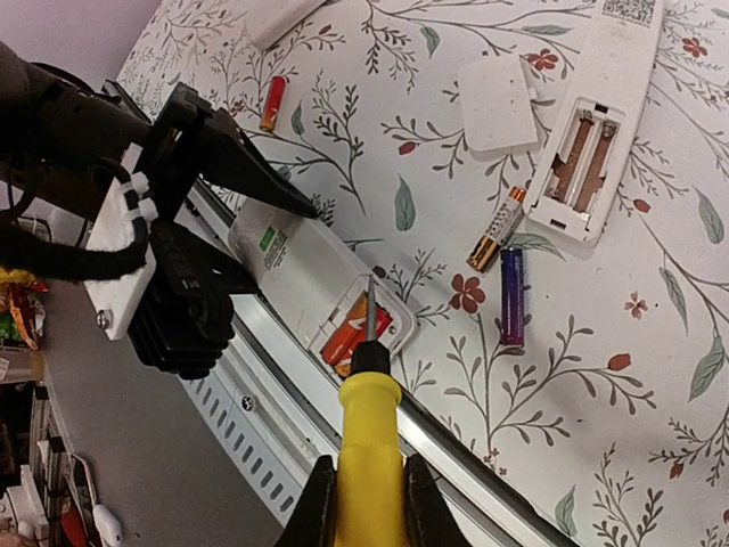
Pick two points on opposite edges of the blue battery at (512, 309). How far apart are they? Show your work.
Physical size ≈ 4.3 cm
Endpoints: (512, 250), (512, 347)
Size in pixels = 347 - 250 = 97 px
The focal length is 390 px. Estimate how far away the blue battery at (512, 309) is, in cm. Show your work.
Distance = focal length * physical size / size in pixels = 390 * 4.3 / 97 = 17.3 cm
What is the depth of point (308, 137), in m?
0.24
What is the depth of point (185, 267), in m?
0.12
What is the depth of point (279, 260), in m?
0.22
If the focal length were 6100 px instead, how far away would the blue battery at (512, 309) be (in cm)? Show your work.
Distance = focal length * physical size / size in pixels = 6100 * 4.3 / 97 = 270.4 cm
